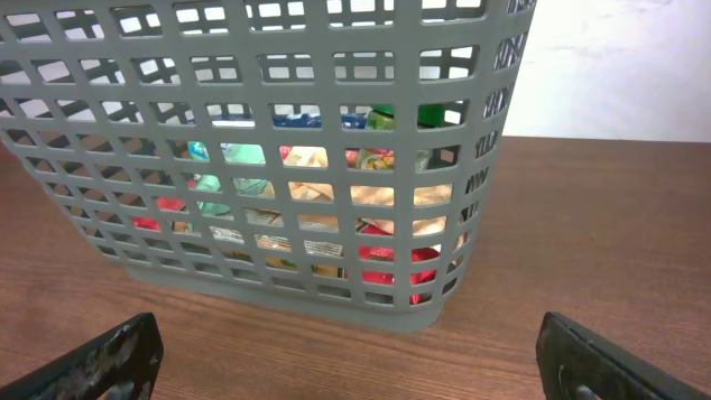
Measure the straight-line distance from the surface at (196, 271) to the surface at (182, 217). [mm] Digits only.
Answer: 72
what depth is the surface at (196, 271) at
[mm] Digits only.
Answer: 302
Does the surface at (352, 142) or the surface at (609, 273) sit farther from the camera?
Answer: surface at (609, 273)
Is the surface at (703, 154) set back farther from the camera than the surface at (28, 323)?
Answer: Yep
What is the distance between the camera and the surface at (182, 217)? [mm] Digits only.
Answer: 250
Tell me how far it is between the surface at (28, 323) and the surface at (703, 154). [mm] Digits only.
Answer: 796
